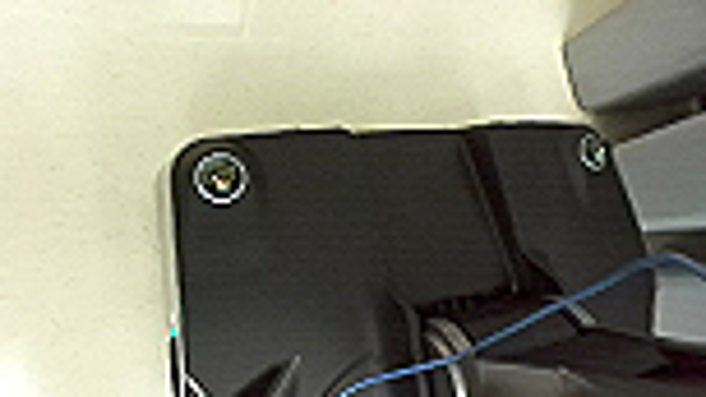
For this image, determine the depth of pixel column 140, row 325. about 65.1 cm
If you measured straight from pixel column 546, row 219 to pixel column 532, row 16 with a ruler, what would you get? about 67.9 cm
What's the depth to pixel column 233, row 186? about 45.5 cm
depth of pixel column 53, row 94 about 67.9 cm
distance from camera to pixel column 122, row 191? about 68.3 cm
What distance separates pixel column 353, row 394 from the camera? about 42.3 cm
